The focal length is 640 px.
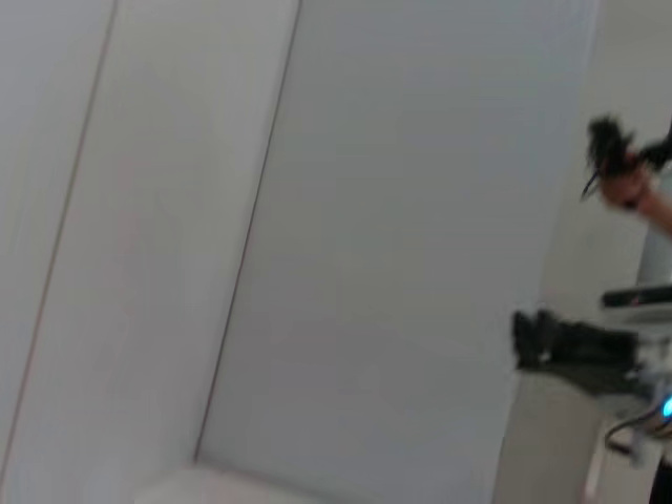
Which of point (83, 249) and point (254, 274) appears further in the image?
point (254, 274)

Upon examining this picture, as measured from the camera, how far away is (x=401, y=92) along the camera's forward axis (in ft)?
2.800

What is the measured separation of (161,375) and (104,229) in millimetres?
236

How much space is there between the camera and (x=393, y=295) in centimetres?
84.3

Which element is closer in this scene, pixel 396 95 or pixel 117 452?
pixel 117 452

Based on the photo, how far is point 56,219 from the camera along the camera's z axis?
0.500 meters

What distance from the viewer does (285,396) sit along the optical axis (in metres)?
0.865

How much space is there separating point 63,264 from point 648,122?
163.0 centimetres

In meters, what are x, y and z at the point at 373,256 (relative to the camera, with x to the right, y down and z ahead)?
(0.059, 0.002, 0.850)

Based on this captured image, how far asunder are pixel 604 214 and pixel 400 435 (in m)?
1.145

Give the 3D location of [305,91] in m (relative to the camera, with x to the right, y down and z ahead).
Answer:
(-0.033, -0.224, 0.876)

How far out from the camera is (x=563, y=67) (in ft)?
2.696

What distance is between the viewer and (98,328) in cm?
59.0

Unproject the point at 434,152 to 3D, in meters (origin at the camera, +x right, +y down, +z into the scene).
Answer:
(0.138, -0.135, 0.842)

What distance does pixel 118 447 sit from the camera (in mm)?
680

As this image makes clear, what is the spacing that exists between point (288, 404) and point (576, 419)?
1224 mm

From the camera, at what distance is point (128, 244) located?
1.989 ft

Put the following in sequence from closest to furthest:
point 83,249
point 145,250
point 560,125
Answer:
point 83,249
point 145,250
point 560,125

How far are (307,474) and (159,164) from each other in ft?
1.520

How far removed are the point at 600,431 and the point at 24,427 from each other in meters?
1.642

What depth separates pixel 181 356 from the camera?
0.774 meters

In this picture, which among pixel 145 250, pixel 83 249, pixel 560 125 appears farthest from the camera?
pixel 560 125
